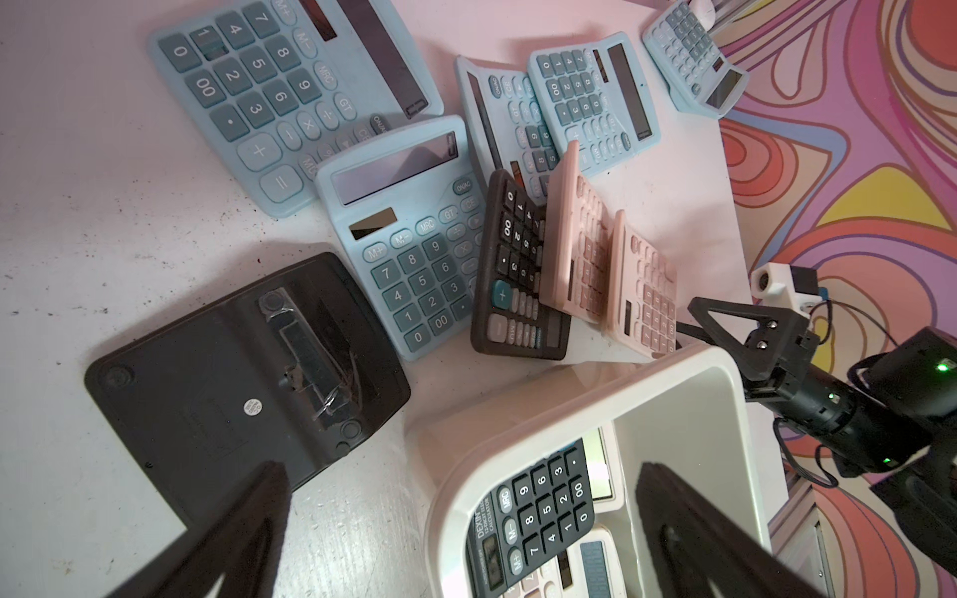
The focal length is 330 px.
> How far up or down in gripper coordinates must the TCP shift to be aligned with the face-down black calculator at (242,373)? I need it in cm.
down 3.9 centimetres
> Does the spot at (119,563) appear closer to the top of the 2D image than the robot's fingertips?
no
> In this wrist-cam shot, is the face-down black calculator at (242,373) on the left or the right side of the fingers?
left
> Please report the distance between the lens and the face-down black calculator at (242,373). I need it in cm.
19.5 centimetres
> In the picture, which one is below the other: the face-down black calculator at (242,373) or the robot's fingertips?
the robot's fingertips
